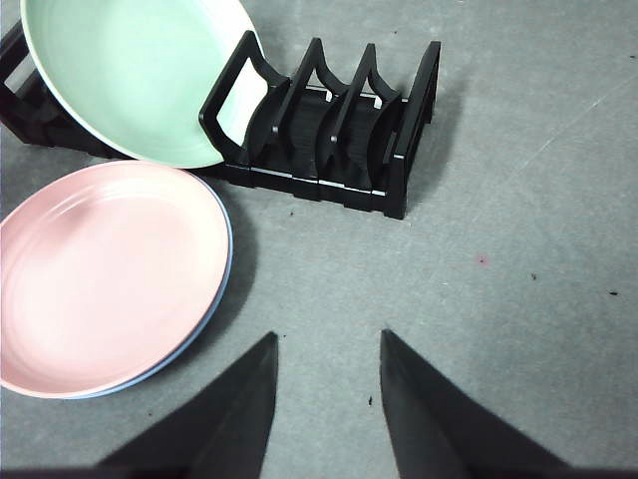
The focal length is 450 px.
### The spot at (439, 405) is less than 0.2 m from camera, true? Return a boolean.
true

### From the viewpoint of this shot, is the spot at (603, 186) under 0.2 m away? Return a boolean.
false

### How much distance separates the camera from the spot at (619, 179)?
The z-distance from the camera to the spot at (619, 179) is 0.360 m.

### Where along the depth axis is the spot at (364, 62), counting from the camera?
The camera is separated from the spot at (364, 62) by 0.355 m.

### Estimate the real-world distance between the spot at (312, 429) and the spot at (92, 33).
The estimated distance from the spot at (92, 33) to the spot at (312, 429) is 0.340 m.

